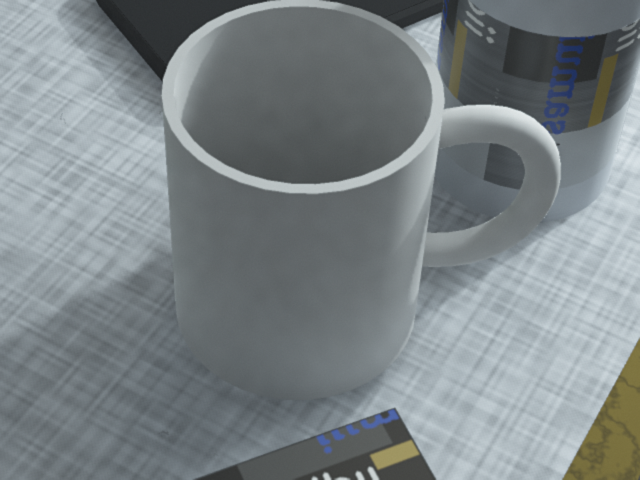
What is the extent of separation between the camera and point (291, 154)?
0.430 m

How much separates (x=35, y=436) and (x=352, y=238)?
10.9 centimetres

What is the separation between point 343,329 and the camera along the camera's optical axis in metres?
0.386

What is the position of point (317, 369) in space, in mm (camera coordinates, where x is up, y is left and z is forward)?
(-36, 1, 397)

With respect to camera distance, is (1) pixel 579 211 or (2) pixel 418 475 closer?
(2) pixel 418 475

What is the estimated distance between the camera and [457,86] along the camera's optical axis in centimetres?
42.9

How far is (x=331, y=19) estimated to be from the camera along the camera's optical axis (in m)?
0.389

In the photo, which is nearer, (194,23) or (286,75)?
(286,75)

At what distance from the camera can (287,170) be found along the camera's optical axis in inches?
17.12

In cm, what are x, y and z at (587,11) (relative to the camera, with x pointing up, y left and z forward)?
(6.2, -7.3, 39.0)

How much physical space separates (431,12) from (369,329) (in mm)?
165

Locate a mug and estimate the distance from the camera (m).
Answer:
(325,248), 0.358 m

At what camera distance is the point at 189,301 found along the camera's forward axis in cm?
39.9

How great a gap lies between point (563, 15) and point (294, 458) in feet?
0.504

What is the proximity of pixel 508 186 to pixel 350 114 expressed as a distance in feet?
0.200

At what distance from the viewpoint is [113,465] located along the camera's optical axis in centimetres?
39.1

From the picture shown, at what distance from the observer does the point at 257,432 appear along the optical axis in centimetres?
39.9

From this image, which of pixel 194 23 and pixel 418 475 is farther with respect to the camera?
pixel 194 23
